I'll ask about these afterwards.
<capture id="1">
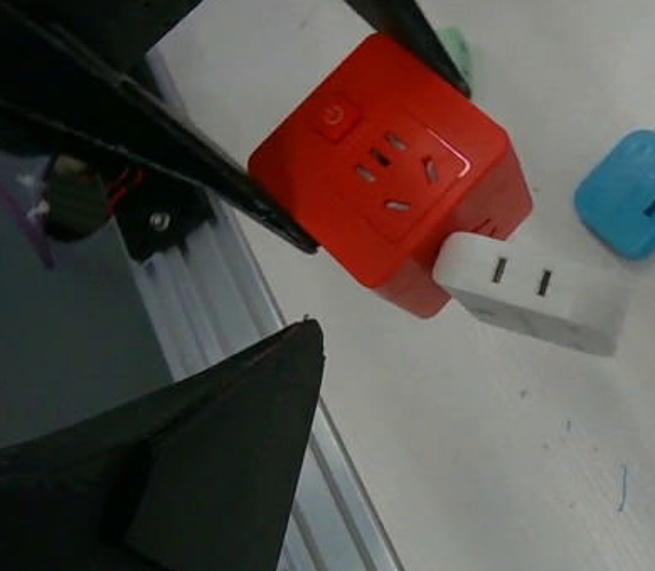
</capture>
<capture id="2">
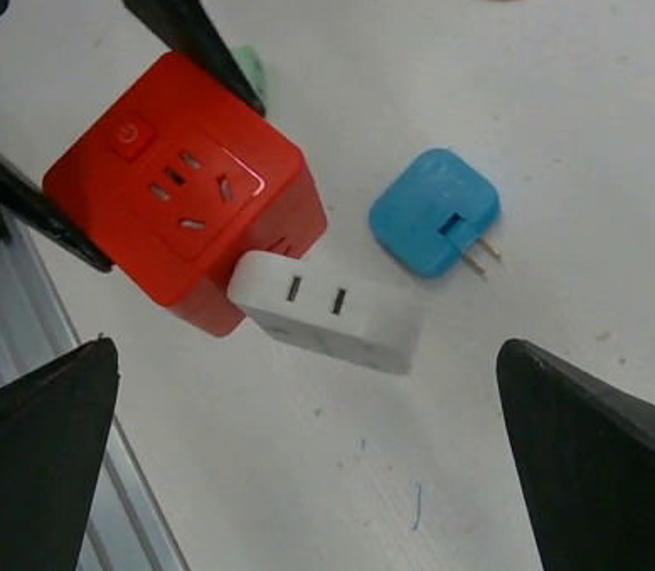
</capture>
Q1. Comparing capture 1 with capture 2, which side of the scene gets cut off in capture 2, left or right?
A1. left

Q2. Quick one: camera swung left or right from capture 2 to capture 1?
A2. left

